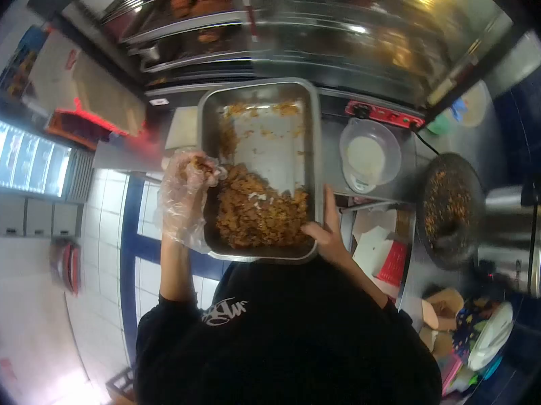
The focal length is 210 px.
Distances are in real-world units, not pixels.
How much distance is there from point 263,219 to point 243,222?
1.53 inches

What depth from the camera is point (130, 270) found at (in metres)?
1.44

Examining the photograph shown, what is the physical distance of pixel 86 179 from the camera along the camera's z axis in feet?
4.60

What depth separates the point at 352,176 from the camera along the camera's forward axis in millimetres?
520

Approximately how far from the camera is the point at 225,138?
1.278 feet

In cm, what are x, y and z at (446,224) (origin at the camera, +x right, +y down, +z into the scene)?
(53.2, 6.7, 45.8)

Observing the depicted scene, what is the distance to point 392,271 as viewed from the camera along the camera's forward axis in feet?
2.46

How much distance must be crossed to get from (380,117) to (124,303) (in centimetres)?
224.9

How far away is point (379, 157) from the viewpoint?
0.49 meters

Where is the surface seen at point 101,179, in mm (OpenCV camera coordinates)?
(-1535, -212, 1435)

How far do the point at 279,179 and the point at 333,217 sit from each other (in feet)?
0.41

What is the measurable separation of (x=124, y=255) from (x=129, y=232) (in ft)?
0.76

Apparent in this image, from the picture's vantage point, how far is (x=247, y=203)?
1.282ft

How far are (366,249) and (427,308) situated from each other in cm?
46.7

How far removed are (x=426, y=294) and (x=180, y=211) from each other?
0.71 m

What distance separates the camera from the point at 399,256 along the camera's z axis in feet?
2.49

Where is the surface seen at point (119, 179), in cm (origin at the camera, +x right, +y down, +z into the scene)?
(-130.6, -19.7, 145.4)

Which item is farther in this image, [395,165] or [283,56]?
[395,165]

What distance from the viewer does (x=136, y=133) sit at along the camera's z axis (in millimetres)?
507
